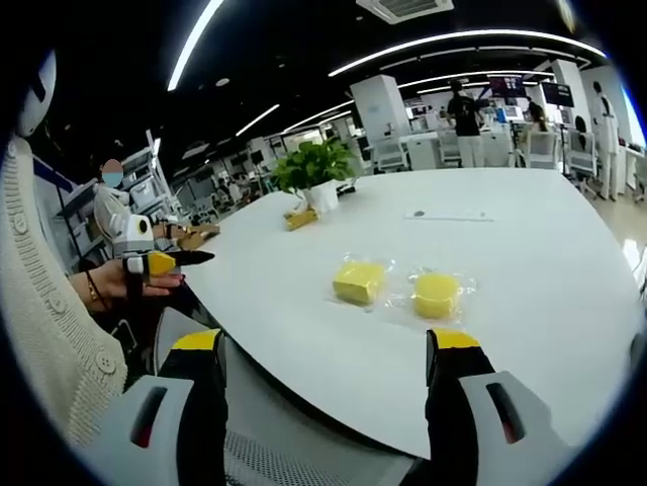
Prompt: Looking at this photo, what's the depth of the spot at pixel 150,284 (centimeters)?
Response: 28.1 centimeters.

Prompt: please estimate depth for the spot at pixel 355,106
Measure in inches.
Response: 196.1 inches.

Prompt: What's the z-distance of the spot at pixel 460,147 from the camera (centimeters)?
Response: 225.3 centimeters.

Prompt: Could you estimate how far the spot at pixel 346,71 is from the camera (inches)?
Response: 151.6 inches.

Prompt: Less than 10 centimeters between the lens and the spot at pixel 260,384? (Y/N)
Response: N.

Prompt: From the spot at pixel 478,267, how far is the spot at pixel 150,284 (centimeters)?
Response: 63.3 centimeters.

